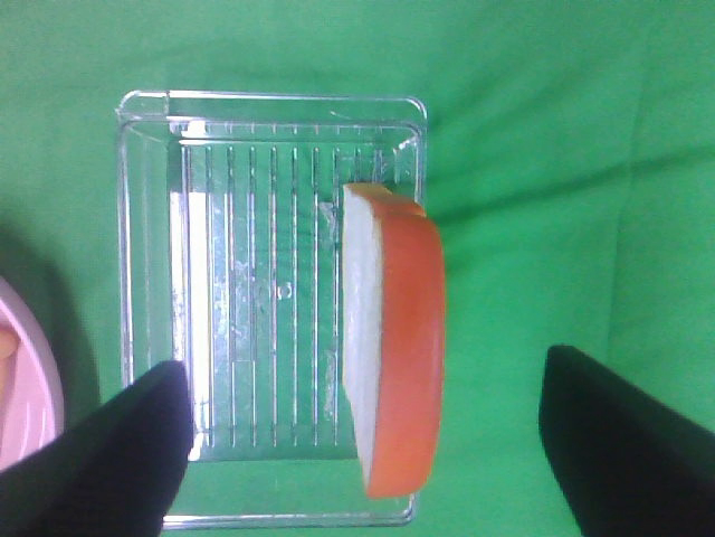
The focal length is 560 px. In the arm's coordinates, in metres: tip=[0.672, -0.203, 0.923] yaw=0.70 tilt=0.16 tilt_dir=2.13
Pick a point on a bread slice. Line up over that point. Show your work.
Bread slice: at (393, 262)
Going straight down, the gripper lands at: (343, 248)
Gap right in the image ≈ 0.013 m
Gap up in the image ≈ 0.018 m (as if seen from straight overhead; perspective puts the point's pixel below the landing spot)
Image right, in the arm's axes = (cos(yaw), sin(yaw)) = (cos(0.70), sin(0.70)) = (0.765, 0.644)
Image up, in the arm's axes = (-sin(yaw), cos(yaw)) = (-0.644, 0.765)
Move = gap right * image right + gap up * image up = 0.013 * (0.765, 0.644) + 0.018 * (-0.644, 0.765) = (-0.002, 0.022) m
Target = tip + move = (0.672, -0.203) + (-0.002, 0.022) = (0.670, -0.181) m
Length of the move = sqrt((-0.002)^2 + 0.022^2) = 0.022 m
Lined up before moving (within 0.02 m)? 0.022 >= 0.02, so no
